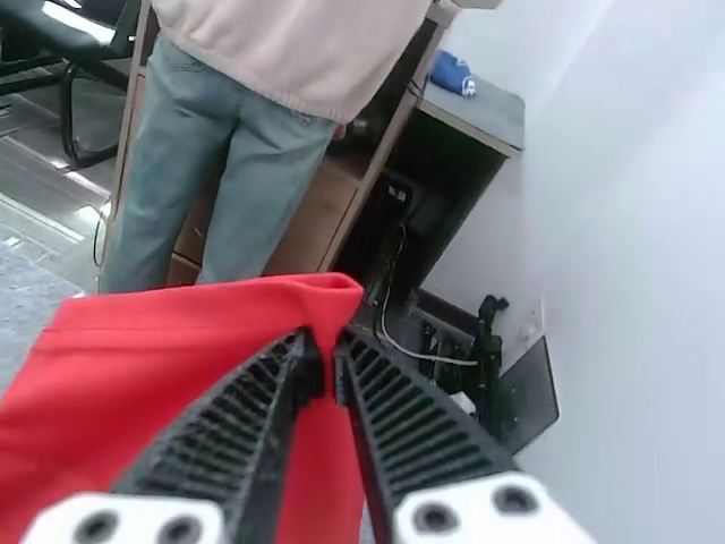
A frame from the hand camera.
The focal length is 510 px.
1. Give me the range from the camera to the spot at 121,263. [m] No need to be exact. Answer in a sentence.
The spot at 121,263 appears at a camera distance of 1.1 m.
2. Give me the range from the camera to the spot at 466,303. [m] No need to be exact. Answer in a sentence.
The spot at 466,303 appears at a camera distance of 1.8 m.
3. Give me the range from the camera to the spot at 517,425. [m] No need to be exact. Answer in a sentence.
The spot at 517,425 appears at a camera distance of 1.3 m.
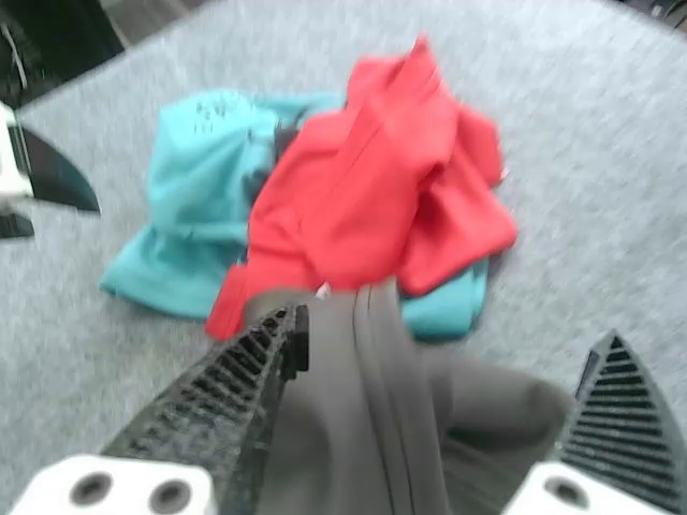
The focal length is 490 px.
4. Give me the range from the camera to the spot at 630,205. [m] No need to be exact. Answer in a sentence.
The spot at 630,205 appears at a camera distance of 0.3 m.
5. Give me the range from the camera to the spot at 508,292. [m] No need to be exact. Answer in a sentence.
The spot at 508,292 appears at a camera distance of 0.3 m.
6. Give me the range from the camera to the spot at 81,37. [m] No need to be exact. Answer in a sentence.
The spot at 81,37 appears at a camera distance of 0.9 m.
